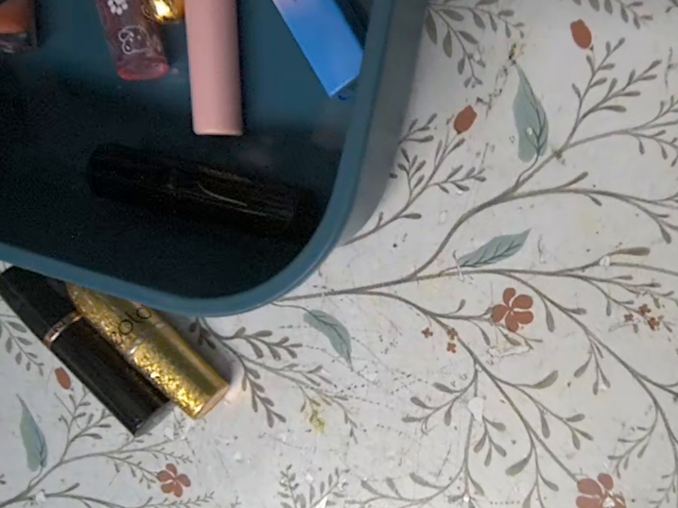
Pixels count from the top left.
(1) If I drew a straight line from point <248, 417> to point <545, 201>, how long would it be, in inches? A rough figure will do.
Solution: 6
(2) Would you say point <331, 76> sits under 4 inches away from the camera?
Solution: No
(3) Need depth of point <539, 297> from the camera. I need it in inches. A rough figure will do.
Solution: 9
